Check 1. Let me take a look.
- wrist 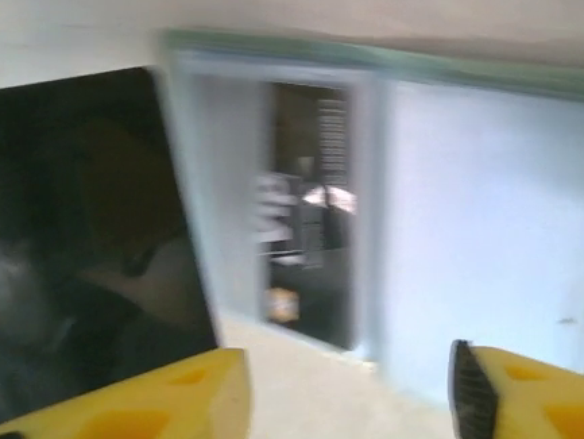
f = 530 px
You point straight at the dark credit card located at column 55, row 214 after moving three inches to the left and zero inches up.
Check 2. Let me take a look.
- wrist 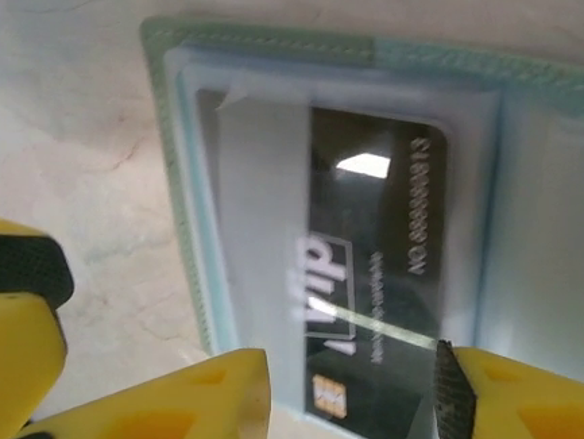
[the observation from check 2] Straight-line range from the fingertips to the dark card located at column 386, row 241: one inch.
